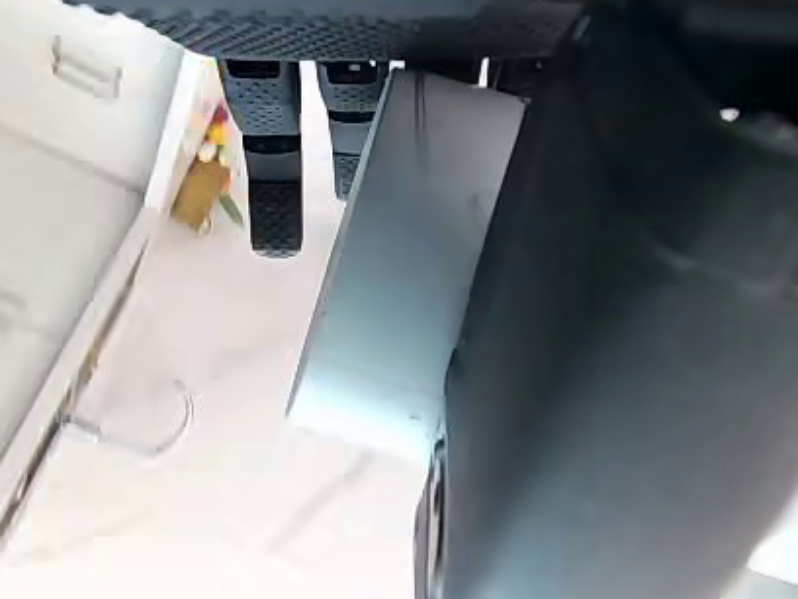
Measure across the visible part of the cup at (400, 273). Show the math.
True size ≈ 6.1 cm
Endpoints: (355, 444), (453, 81)
Apparent size = √((453 − 355)² + (444 − 81)²) = 376 px
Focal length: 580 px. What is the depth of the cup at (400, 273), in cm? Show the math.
Distance from the camera = focal length × true size ÷ apparent size = 580 × 6.1 ÷ 376 = 9.4 cm
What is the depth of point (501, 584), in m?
0.07
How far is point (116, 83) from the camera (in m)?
1.20
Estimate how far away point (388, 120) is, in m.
0.09
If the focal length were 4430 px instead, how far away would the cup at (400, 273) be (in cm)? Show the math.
Distance from the camera = focal length × true size ÷ apparent size = 4430 × 6.1 ÷ 376 = 71.9 cm
